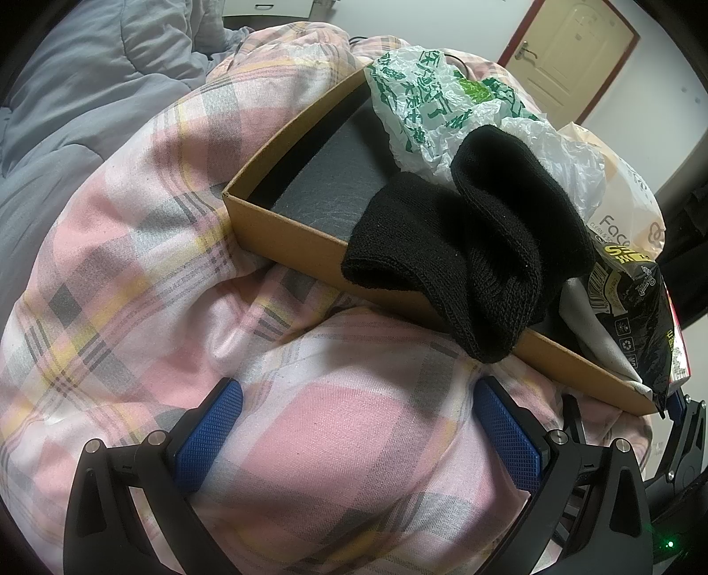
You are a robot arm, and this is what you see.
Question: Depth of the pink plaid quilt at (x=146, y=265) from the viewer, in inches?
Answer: 3 in

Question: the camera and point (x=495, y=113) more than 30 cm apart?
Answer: No

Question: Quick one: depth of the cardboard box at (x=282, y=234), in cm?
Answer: 9 cm

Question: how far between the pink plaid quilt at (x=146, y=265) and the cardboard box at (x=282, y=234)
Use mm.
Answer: 58 mm

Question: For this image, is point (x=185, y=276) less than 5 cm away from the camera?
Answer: No

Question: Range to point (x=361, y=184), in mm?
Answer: 153 mm

